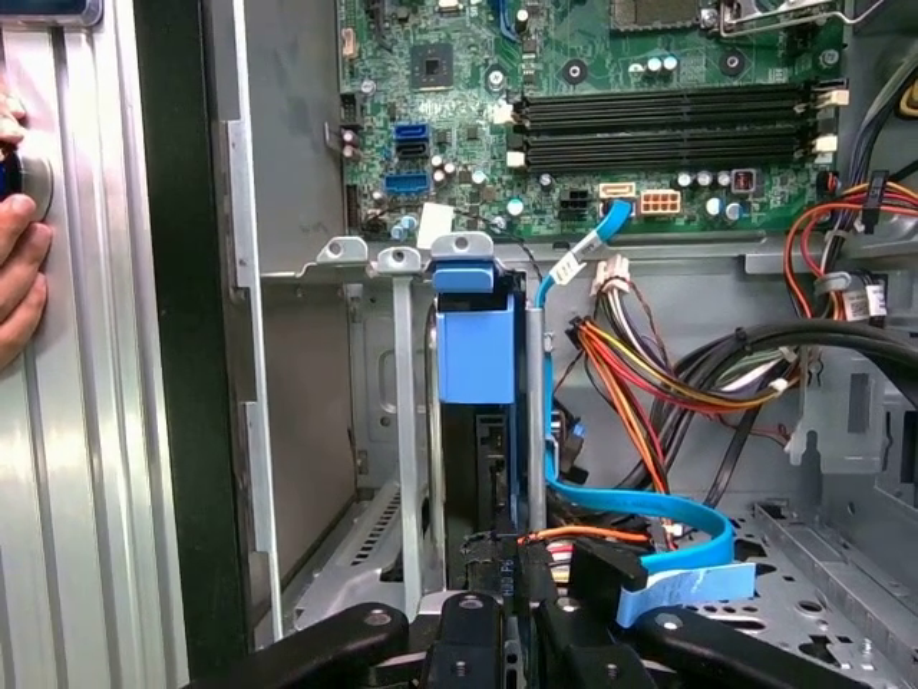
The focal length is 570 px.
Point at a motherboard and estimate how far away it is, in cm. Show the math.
Location: (521, 114)
Endpoints: (342, 120), (836, 120)
Apparent span = 836 - 342 = 494 px
Physical span ≈ 23.3 cm
Distance = focal length × physical span / apparent span = 570 × 23.3 / 494 = 26.9 cm
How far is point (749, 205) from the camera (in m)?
0.28
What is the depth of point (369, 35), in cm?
29.0
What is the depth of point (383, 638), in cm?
10.3
